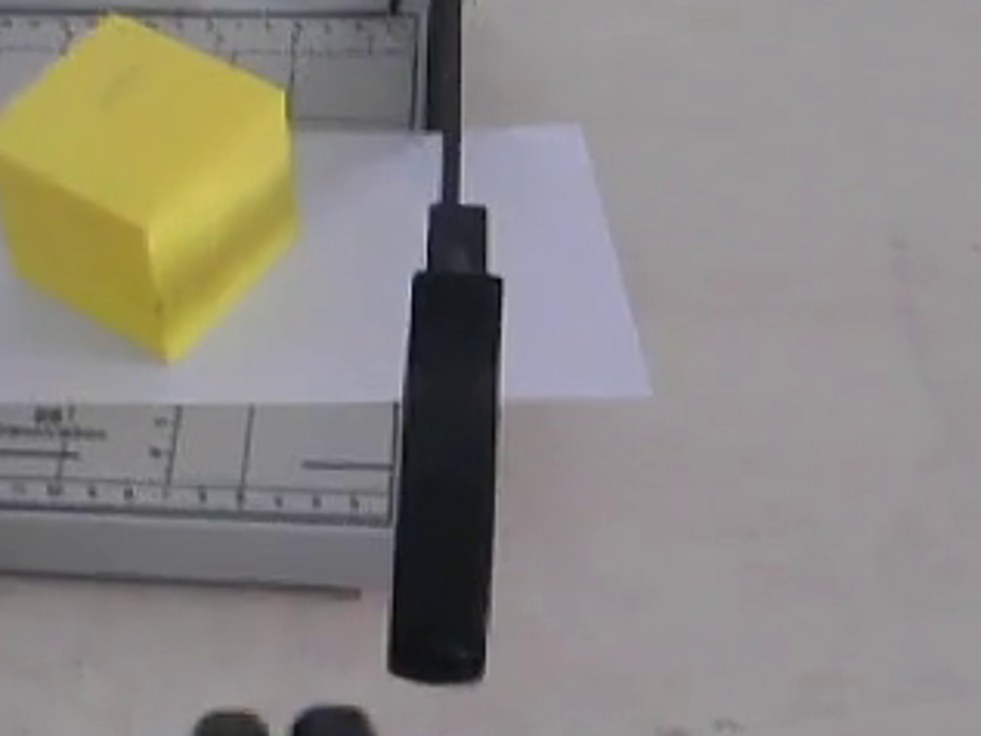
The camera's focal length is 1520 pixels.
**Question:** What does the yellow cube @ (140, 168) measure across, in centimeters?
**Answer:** 8.8

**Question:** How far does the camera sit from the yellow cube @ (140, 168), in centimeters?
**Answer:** 39.1

